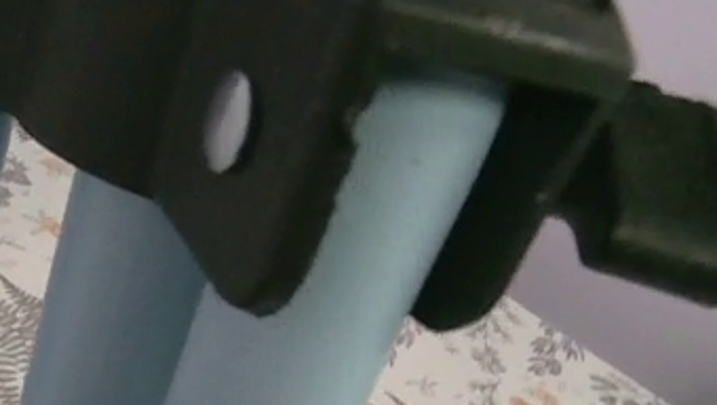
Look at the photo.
Quick sanity check: the spot at pixel (386, 387) more than 80 cm out from the camera?
nope
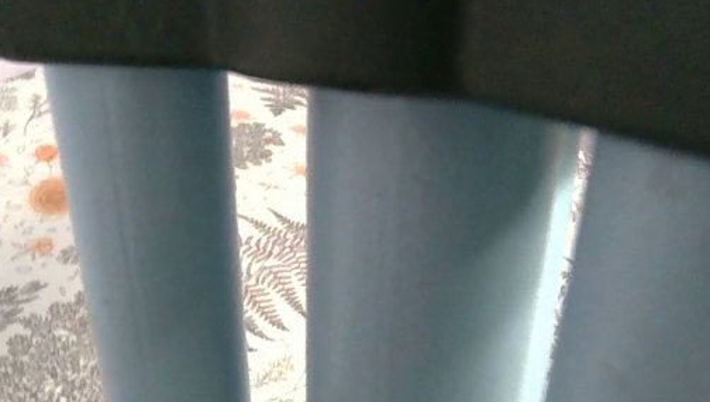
Quick sanity check: the spot at pixel (26, 358) more than 52 cm out from the camera?
nope
